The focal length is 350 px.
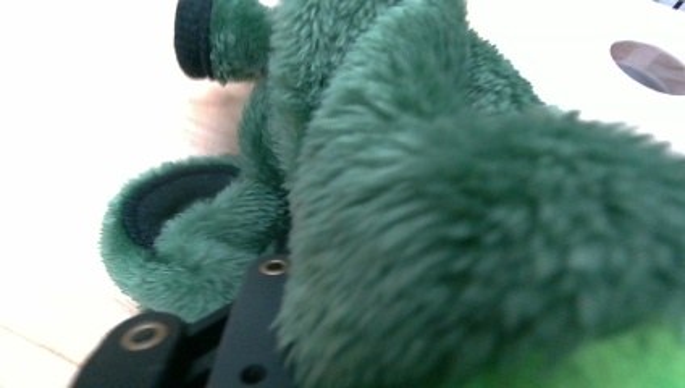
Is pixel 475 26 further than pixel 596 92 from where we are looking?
Yes

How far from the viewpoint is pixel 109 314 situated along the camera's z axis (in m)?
0.099

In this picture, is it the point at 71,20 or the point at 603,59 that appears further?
the point at 603,59

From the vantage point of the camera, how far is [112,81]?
151 mm

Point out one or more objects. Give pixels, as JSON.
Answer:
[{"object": "green fur", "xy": [451, 201]}]

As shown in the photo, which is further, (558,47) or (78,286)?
(558,47)

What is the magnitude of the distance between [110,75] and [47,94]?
25mm

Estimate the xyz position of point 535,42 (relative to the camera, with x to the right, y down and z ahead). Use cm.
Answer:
(11.5, -9.0, 20.5)

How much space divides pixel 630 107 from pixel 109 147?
247 mm

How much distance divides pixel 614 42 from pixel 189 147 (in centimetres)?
25.3

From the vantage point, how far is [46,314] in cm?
10.0

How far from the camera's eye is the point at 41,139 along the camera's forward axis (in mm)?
132

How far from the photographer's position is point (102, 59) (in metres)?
0.158

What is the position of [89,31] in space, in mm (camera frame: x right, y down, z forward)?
(-121, -78, 167)

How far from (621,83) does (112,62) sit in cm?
26.1

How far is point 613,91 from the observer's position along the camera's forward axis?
0.188 metres

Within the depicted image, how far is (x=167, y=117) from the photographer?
0.144m

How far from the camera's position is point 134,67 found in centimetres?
15.7
